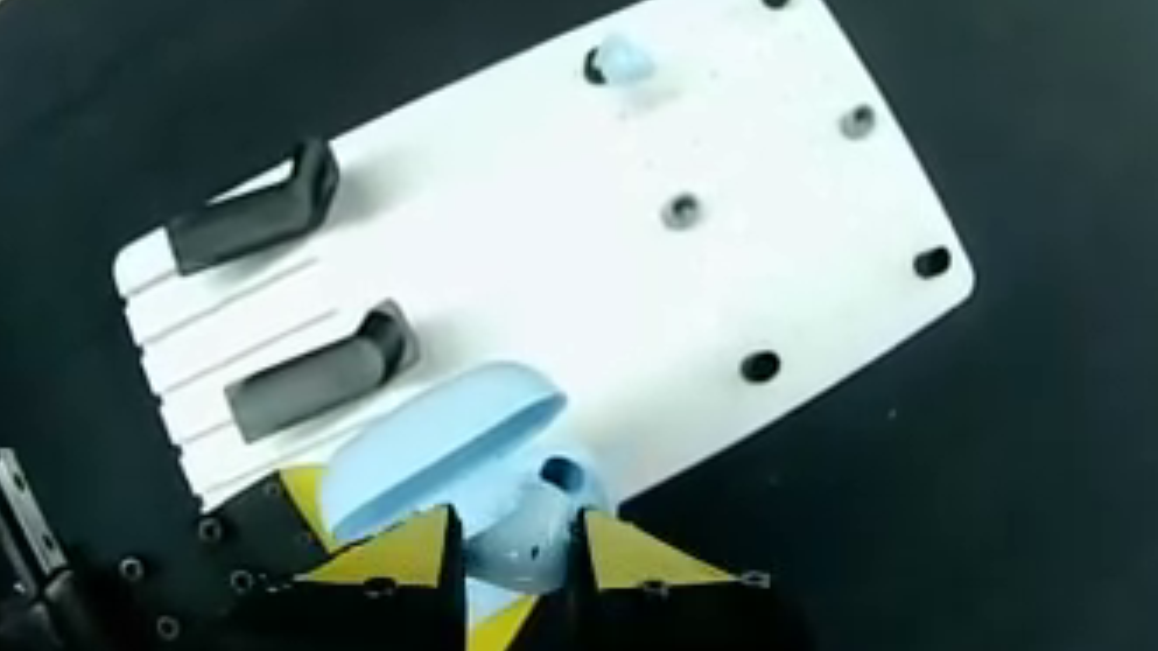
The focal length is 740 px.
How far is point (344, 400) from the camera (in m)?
0.226
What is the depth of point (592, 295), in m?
0.250
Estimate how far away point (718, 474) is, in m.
0.246
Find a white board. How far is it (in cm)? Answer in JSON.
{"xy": [509, 204], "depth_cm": 25.7}
